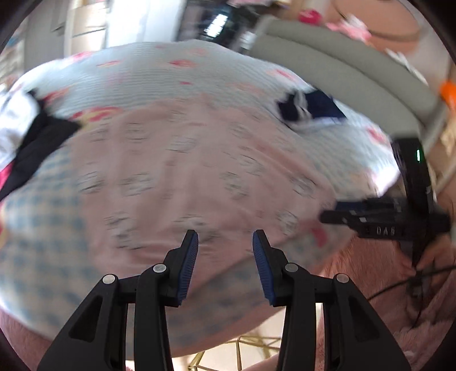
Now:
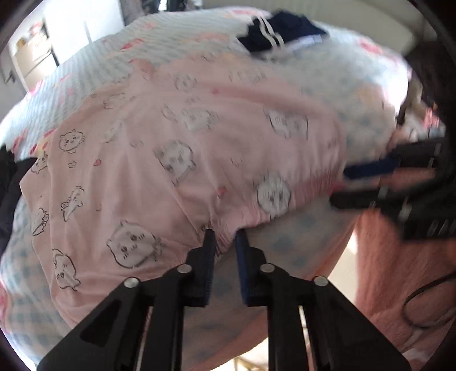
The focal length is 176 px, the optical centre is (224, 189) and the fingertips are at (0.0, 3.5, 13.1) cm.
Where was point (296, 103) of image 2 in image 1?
[308, 172]
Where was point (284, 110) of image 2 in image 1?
[303, 176]
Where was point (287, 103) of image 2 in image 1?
[306, 171]
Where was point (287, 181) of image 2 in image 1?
[297, 217]
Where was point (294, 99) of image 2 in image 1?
[308, 169]
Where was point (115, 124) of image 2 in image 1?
[181, 139]
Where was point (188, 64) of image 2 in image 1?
[241, 116]
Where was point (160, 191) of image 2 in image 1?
[220, 202]
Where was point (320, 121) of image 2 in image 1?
[321, 189]
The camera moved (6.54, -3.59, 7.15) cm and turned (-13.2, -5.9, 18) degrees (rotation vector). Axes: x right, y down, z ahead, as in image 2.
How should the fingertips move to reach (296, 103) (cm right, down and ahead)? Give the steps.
Same point in image 1: (308, 172)
Lens distortion: too large to triangulate
Depth by eye ≈ 15.8 cm
Right of the camera ≈ 7.6 cm
Down from the camera ≈ -9.1 cm
Offset = (right, down, depth) - fingertips = (7.6, -9.1, 15.8) - (0.0, 3.5, 13.1) = (7.6, -12.6, 2.7) cm
Between the fingers? no
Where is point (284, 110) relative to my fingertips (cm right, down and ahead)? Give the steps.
Same point in image 1: (303, 176)
Lens distortion: noticeable, but triangulation still works here
Without the rotation = (303, 176) rotated by (13.2, 5.9, -18) degrees = (316, 102)
Parallax in x = 316 - 284 = 32 px
Pixels from centre = 316 - 224 = 92 px
Depth = (focal length * move right - pixels from centre * move ahead) / parallax = (176 * 6.54 - 92 * 7.15) / 32 = (1151.04 - 657.8) / 32 = 493.24 / 32 = 15.4 cm
Right of the camera ≈ 6.0 cm
Down from the camera ≈ -7.8 cm
Offset = (right, down, depth) - fingertips = (6.0, -7.8, 15.4) - (0.0, 3.5, 13.1) = (6.0, -11.3, 2.3) cm
Between the fingers? no
